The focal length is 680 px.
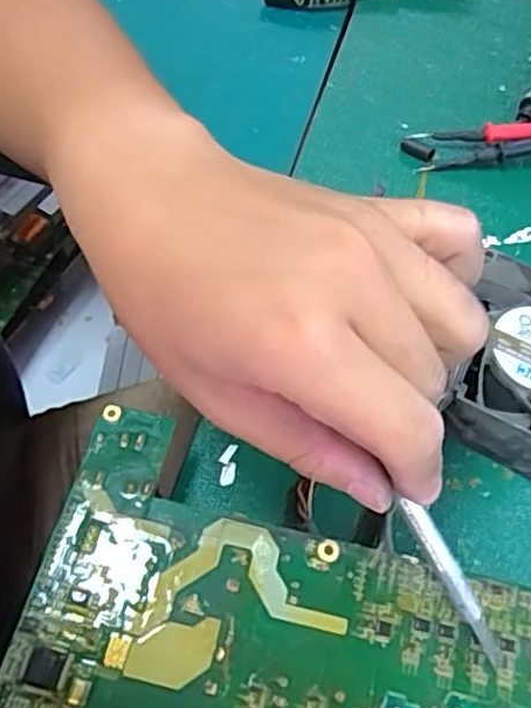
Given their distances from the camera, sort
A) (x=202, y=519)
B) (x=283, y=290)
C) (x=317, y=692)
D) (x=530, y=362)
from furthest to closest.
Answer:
(x=530, y=362), (x=202, y=519), (x=317, y=692), (x=283, y=290)

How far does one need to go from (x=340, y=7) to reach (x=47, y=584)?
407 millimetres

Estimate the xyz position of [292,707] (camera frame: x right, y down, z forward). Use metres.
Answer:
(0.009, 0.111, 0.236)

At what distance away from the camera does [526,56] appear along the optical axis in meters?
0.435

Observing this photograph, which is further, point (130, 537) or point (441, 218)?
point (130, 537)

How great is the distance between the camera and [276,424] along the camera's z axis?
208 millimetres

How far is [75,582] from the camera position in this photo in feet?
0.824

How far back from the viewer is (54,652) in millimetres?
241

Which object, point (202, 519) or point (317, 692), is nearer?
point (317, 692)

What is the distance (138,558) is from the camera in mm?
255

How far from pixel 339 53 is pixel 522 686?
36.8 cm

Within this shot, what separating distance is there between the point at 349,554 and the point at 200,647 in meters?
0.059

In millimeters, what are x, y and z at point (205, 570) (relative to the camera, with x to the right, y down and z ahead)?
(-21, 75, 254)

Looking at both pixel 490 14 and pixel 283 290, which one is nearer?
pixel 283 290

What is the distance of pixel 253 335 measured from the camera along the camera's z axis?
0.171m

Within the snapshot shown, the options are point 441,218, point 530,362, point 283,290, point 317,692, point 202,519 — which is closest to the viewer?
point 283,290

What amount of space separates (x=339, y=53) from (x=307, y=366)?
0.338m

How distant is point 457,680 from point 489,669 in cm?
1.1

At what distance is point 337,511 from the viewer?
0.956 ft

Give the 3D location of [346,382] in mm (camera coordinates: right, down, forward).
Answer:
(20, 6, 169)

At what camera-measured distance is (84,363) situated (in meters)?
0.962

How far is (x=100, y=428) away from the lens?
277mm

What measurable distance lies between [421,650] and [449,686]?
0.52 inches
